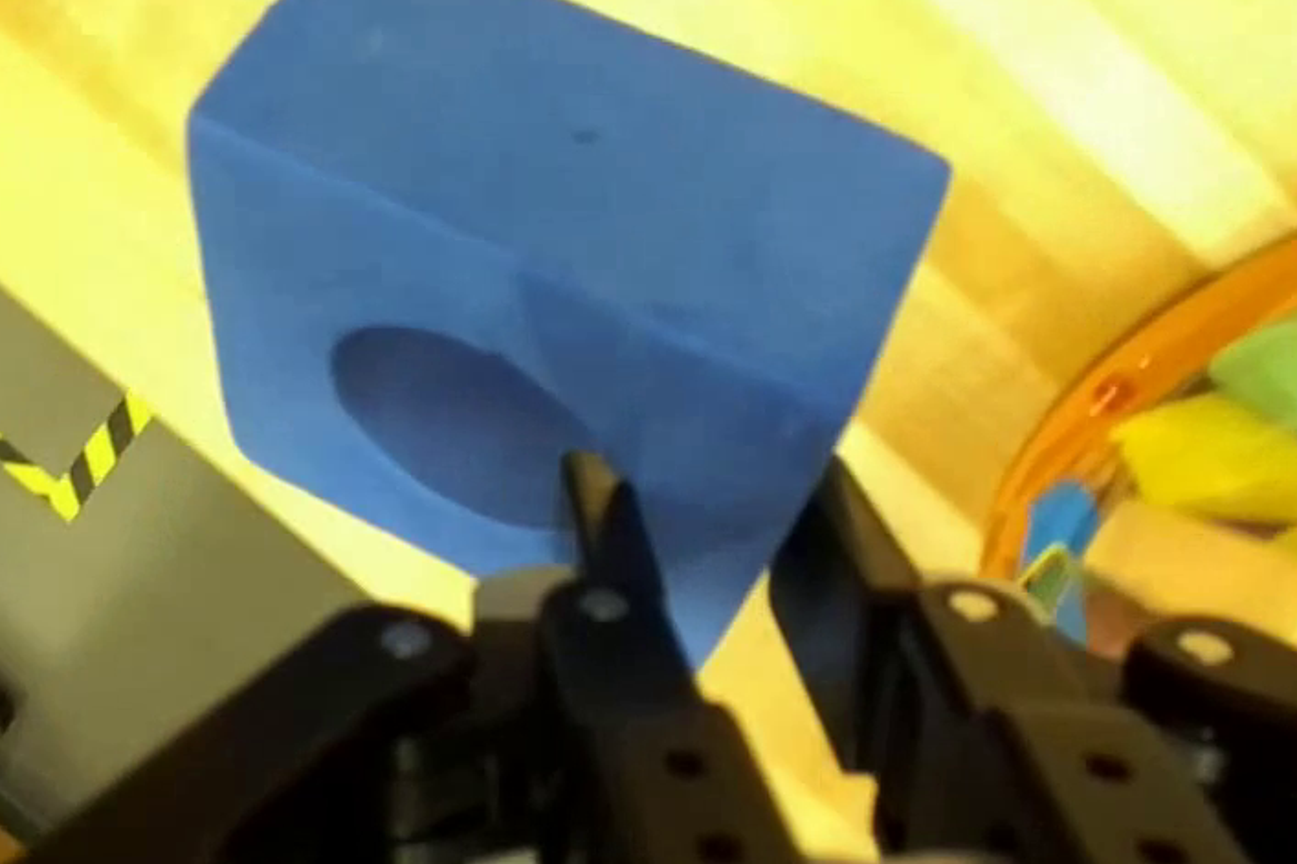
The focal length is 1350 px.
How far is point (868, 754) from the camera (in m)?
0.14
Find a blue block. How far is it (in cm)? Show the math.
Pixel: (562, 147)
Endpoints: (187, 153), (849, 421)
Apparent size = sqrt((849 - 187)^2 + (421 - 153)^2) = 714 px
Physical size: about 7.9 cm
Depth = focal length * physical size / apparent size = 1350 * 7.9 / 714 = 14.9 cm
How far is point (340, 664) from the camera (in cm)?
11.5
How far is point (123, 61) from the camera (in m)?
0.45
